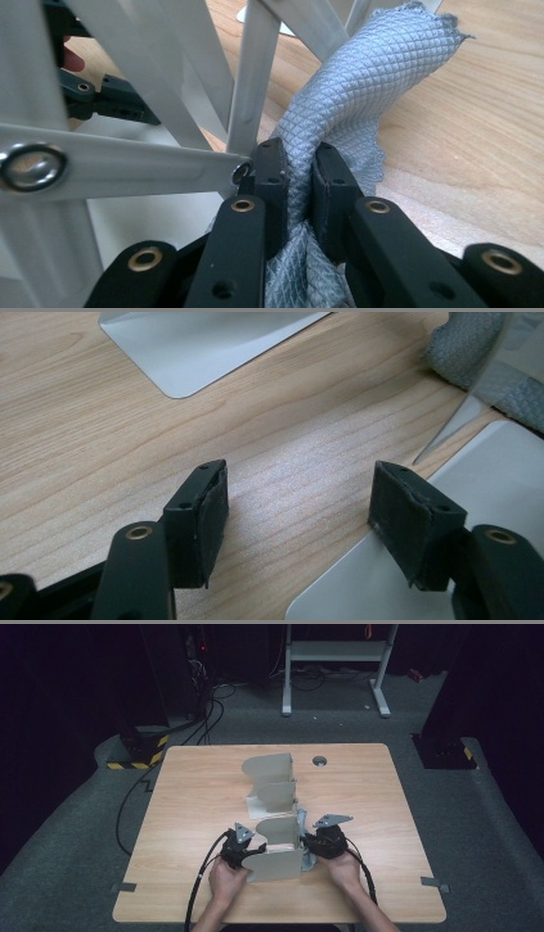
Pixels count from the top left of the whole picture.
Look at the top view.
Judging by eye, the counter located at (474, 160) is 5 inches from the camera.
Taking depth into account, pixel (401, 223) and the counter located at (474, 160) are 4 inches apart.
The camera is separated from pixel (381, 63) by 4 inches.
The camera is separated from pixel (299, 206) by 4 inches.
The nearer to the camera, of pixel (494, 36) and pixel (403, 231), is pixel (403, 231).
